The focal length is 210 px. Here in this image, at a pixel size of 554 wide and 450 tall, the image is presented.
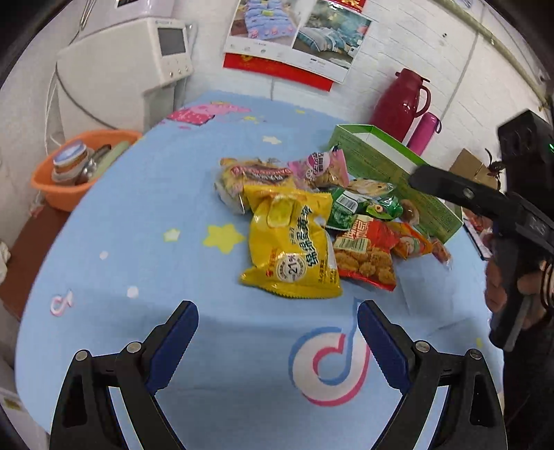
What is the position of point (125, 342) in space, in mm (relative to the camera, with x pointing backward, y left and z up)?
(-117, 114, -74)

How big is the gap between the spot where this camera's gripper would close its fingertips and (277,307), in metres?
0.044

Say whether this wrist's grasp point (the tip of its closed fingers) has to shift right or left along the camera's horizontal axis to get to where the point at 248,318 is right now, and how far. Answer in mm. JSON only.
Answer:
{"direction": "left", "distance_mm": 23}

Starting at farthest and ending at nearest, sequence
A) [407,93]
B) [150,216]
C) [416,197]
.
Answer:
[407,93] > [416,197] > [150,216]

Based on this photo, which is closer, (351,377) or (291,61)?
(351,377)

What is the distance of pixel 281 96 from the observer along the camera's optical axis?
596mm

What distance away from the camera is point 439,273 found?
255 mm

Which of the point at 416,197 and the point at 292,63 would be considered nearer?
the point at 416,197

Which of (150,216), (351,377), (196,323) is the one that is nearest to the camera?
(196,323)

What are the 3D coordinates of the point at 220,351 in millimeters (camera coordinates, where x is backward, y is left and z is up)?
(-137, 42, -79)

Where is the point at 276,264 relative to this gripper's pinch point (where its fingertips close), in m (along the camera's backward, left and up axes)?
(-0.033, 0.001, 0.019)

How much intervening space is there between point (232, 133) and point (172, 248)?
0.271 m

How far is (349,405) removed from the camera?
0.127 metres

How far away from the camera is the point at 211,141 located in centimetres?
31.9

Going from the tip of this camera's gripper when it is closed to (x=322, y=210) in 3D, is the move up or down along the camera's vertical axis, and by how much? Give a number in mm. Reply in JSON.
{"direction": "up", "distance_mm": 66}

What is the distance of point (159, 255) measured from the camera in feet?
0.558

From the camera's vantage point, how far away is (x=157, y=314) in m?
0.139

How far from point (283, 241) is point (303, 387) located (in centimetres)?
11.8

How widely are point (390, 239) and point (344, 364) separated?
0.461ft

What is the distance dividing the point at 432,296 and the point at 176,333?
0.290 m

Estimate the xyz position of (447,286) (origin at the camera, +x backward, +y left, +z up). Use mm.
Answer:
(-243, -257, -65)

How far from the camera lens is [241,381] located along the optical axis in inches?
4.98

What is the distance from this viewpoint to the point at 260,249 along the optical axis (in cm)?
17.7

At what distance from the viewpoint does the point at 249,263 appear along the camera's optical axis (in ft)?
0.628

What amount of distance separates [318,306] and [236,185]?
0.460 ft

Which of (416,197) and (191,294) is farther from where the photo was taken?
(416,197)

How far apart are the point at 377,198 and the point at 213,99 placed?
1.769ft
